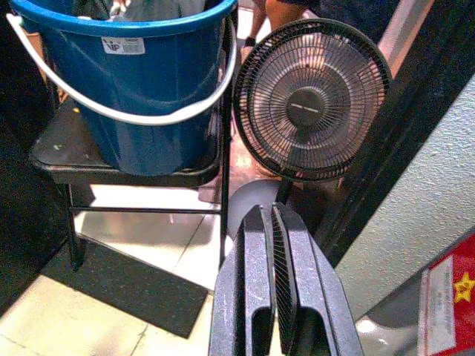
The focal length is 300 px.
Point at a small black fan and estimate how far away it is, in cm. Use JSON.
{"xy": [312, 84], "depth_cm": 60.9}
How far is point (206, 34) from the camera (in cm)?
39.9
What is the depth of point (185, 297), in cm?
79.2
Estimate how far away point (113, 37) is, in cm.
34.9
